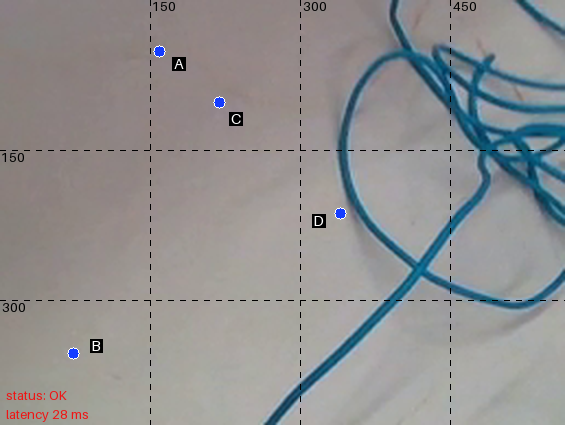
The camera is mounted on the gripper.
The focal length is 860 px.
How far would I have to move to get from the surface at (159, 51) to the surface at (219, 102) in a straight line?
1.9 centimeters
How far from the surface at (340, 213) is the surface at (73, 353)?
Somewhere around 7.2 centimeters.
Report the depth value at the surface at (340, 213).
Roughly 21.0 centimeters.
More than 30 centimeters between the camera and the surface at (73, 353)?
No.
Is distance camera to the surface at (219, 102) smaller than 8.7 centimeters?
No.
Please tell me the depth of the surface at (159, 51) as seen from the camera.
Close to 20.2 centimeters.
